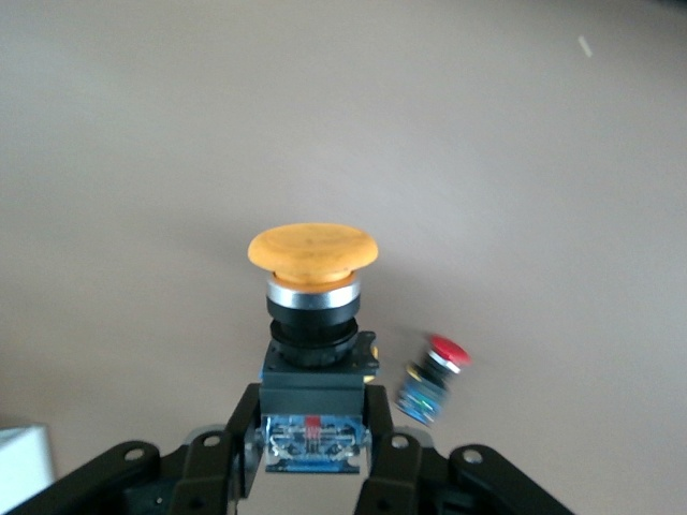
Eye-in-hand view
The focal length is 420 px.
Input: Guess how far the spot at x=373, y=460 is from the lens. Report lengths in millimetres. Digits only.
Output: 120
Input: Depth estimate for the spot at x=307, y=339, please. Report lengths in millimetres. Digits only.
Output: 127
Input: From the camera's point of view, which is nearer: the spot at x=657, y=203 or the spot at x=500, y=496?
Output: spot at x=500, y=496
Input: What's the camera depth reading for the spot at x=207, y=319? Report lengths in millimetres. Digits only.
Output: 425
